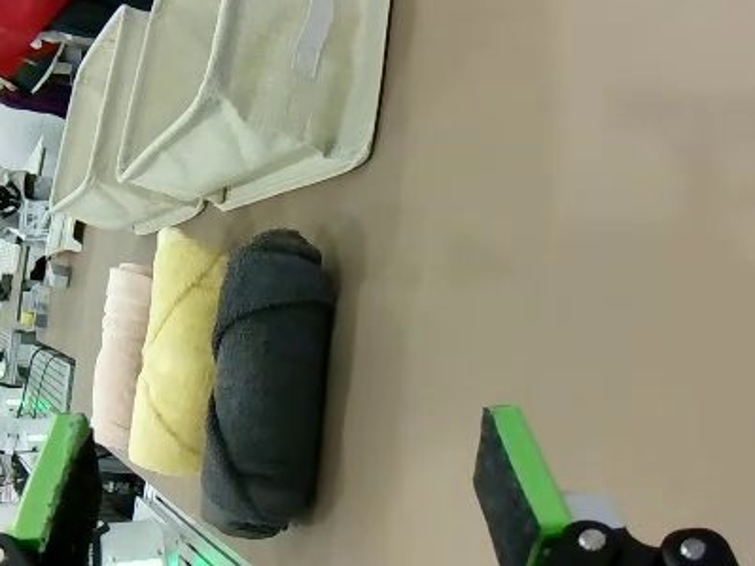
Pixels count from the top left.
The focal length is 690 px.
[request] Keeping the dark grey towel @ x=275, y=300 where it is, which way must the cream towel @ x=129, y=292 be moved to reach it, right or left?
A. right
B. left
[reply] A
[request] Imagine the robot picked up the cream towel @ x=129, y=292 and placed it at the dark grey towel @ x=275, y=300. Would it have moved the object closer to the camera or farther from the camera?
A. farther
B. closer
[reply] B
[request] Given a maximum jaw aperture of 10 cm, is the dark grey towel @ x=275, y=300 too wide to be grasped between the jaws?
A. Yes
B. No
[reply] B
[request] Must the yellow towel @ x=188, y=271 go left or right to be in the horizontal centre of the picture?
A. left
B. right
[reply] B
